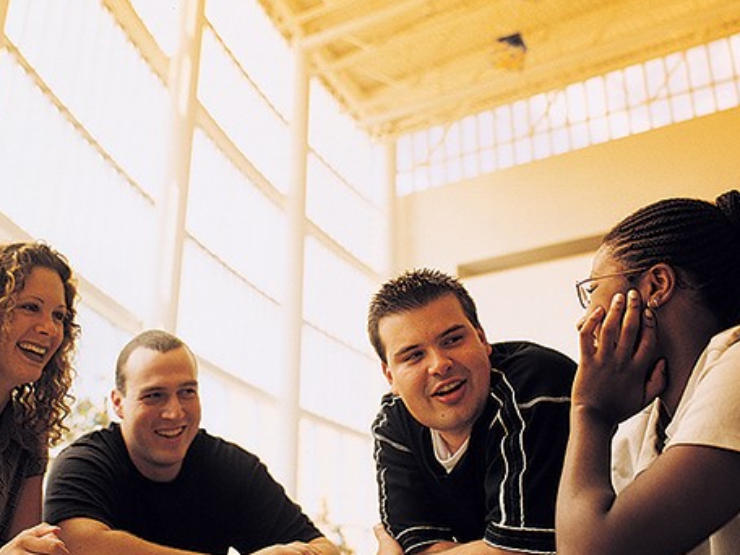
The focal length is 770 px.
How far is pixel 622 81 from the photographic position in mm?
16822

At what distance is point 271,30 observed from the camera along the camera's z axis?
14.9m

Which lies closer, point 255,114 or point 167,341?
point 167,341

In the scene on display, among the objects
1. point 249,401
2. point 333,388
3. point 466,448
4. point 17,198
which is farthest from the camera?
point 333,388

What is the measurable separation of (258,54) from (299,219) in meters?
3.41

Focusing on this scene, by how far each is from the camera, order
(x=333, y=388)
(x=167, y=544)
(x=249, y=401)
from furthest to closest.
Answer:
1. (x=333, y=388)
2. (x=249, y=401)
3. (x=167, y=544)

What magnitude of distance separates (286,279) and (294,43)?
5.23m

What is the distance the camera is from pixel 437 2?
49.3 ft

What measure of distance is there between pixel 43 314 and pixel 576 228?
14.9 m

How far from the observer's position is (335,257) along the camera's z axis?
51.1ft

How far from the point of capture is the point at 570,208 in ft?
54.2

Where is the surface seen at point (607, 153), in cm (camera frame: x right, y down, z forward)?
(502, -262, 1650)

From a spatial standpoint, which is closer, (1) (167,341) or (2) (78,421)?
(1) (167,341)

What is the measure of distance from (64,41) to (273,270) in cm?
554

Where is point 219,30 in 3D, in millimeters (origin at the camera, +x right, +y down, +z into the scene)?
(-2526, -4161, 12966)

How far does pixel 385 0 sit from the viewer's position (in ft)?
50.4

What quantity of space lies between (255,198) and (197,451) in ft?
33.1

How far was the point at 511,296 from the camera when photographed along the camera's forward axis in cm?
1679

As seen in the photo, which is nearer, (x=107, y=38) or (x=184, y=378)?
(x=184, y=378)

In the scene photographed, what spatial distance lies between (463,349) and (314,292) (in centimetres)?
1256

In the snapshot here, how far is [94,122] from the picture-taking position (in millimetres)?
8737

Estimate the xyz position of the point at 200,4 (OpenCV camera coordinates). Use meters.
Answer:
(-2.34, -3.77, 10.63)

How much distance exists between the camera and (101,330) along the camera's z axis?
27.5ft
